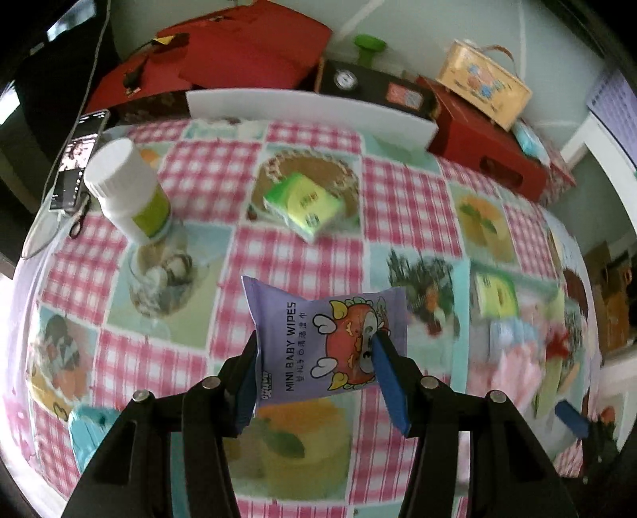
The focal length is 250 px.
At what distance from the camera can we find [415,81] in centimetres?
43.3

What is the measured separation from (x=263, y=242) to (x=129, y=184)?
0.128m

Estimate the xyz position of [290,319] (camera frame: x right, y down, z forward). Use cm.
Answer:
(-1.1, 1.9, 10.0)

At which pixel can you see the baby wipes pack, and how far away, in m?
(327, 342), 0.104 m

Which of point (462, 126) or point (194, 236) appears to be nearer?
point (194, 236)

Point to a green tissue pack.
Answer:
(304,205)

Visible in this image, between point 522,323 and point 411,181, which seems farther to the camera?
point 411,181

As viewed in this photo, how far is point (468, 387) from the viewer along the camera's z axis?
0.160m

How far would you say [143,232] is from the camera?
0.570 ft

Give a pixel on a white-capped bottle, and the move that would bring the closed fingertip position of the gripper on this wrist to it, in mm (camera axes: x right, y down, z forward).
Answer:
(125,187), offset (-140, -98, -1)

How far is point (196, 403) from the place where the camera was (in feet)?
0.200

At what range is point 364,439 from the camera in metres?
0.158

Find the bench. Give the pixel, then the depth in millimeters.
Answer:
[302,155], 260 millimeters

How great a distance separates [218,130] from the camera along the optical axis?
262 mm

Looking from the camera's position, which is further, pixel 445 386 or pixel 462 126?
pixel 462 126

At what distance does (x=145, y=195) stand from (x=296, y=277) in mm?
146

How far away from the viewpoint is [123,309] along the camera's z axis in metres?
0.171

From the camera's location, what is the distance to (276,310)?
3.92 inches

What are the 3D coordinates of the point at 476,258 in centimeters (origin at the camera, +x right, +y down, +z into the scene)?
(18.8, -1.9, 24.4)

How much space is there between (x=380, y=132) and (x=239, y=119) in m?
0.209

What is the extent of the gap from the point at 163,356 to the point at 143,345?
0.074ft
